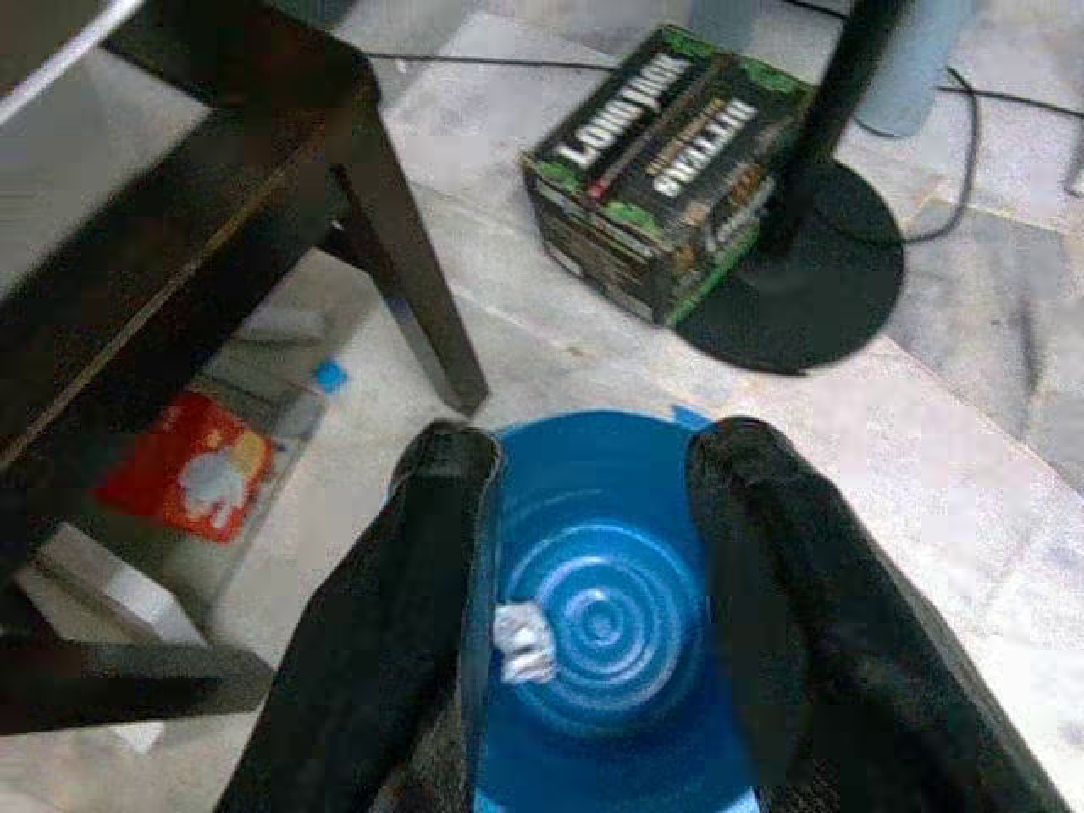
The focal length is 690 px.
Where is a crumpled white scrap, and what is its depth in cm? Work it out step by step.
Pixel: (522, 639)
Edges: (521, 604), (525, 681)
Apparent size = sqrt((525 - 521)^2 + (681 - 604)^2) = 77 px
Physical size ≈ 6.6 cm
Distance = focal length * physical size / apparent size = 690 * 6.6 / 77 = 59.1 cm
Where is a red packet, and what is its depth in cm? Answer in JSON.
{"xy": [185, 478], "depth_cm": 58.9}
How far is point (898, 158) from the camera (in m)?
0.80
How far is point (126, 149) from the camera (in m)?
0.33
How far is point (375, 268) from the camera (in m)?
0.48
